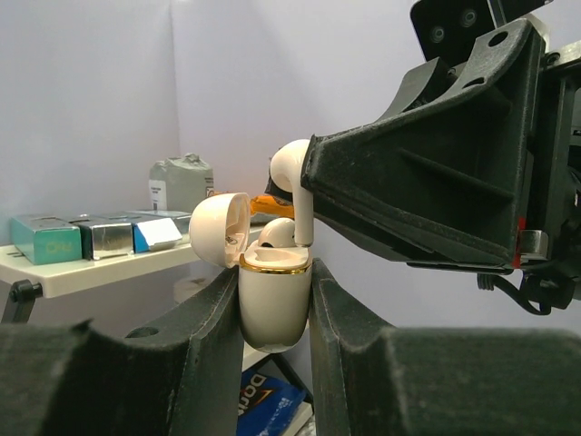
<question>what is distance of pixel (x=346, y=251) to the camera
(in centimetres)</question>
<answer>77.0</answer>
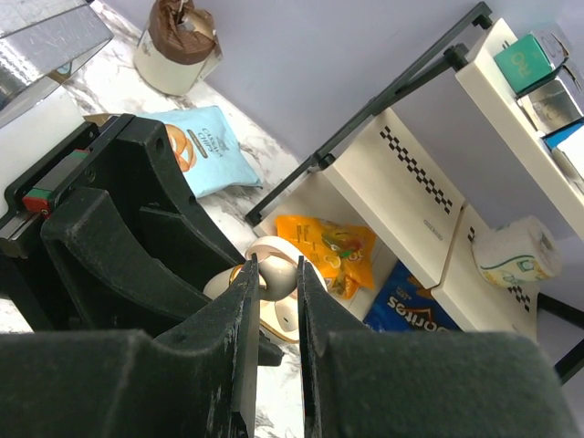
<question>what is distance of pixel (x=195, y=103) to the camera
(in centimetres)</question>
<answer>69.9</answer>
